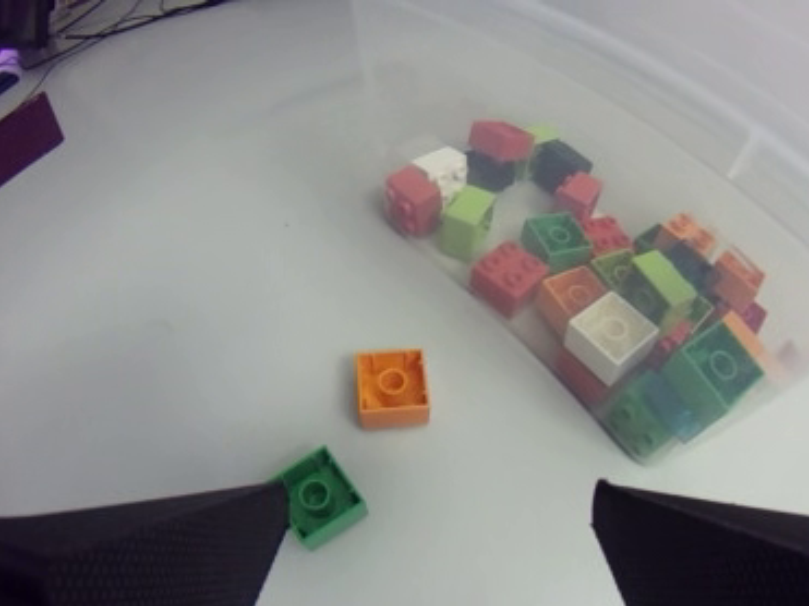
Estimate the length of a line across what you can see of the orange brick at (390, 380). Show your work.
Physical span ~ 3.7 cm
Edge pixels: (388, 349), (394, 425)
Span in pixels = sqrt((394 - 388)**2 + (425 - 349)**2) = 76 px
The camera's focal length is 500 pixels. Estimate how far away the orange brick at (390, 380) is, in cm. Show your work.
Distance = focal length * physical span / span in pixels = 500 * 3.7 / 76 = 24.3 cm
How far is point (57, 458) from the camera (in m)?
0.209
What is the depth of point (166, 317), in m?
0.262
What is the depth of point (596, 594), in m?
0.201
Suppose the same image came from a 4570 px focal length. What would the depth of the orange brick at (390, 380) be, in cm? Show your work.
Distance = focal length * physical span / span in pixels = 4570 * 3.7 / 76 = 222.5 cm
